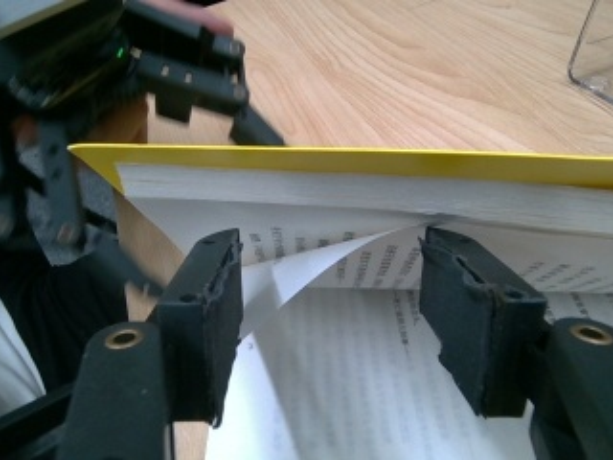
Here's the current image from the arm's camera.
Q: Distance of the point at (284, 240) from the lens? Roughly is fine.
A: About 14 centimetres from the camera.
Q: I'm trying to figure out if the raised page block near (428, 196) or the point at (274, 345) is closer to the camera. Which?
A: The raised page block near (428, 196), it seems.
Q: Find the depth of the point at (512, 194). Roughly is fine.
A: That's 10 centimetres.
Q: How much farther into the scene does the point at (280, 48) lie than the point at (112, 298)? Roughly is fine.
A: My estimate is 9 centimetres.
Q: Depth comparison between the point at (385, 368) and the point at (6, 303): which is farther?
A: My answer is the point at (6, 303).
